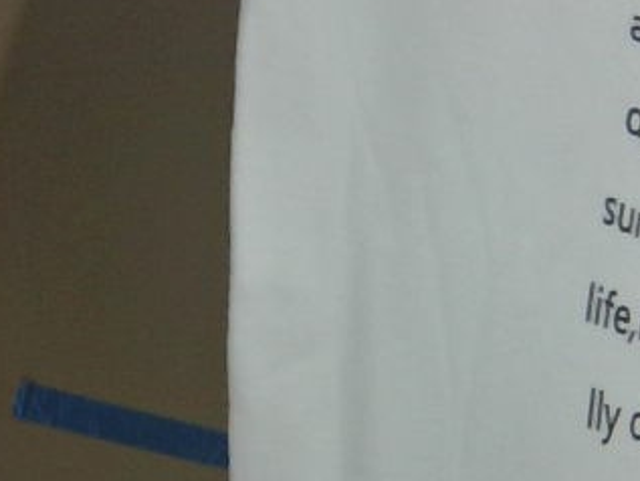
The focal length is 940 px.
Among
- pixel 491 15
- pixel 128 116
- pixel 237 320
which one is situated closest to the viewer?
pixel 237 320

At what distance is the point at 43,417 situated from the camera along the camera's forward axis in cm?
22.4

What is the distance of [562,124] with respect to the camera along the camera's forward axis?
212 millimetres

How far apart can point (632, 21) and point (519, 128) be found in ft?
0.130

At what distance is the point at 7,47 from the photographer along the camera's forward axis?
217 millimetres

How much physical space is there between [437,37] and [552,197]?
44mm

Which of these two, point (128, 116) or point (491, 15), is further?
point (128, 116)

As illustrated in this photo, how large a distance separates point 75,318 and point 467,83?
0.351ft

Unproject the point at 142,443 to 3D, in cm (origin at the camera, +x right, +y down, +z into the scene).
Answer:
(-4.4, 5.1, 23.1)

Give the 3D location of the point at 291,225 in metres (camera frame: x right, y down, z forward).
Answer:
(-0.005, -0.003, 0.170)

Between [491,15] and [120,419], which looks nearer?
[491,15]

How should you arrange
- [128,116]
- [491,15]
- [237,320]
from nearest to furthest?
[237,320], [491,15], [128,116]

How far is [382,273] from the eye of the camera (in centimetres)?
18.6

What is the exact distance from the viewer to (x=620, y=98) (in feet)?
0.719

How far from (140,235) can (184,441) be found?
0.175ft

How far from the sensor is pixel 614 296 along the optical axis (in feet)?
0.717

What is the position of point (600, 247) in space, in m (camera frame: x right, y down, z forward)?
(0.062, 0.002, 0.217)

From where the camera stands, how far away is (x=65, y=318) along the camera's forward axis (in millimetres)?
225

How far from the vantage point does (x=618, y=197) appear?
219mm

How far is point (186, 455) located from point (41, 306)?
0.053 metres

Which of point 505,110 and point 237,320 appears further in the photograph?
point 505,110

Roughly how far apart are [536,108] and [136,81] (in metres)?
0.093

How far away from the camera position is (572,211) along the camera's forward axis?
0.213 meters
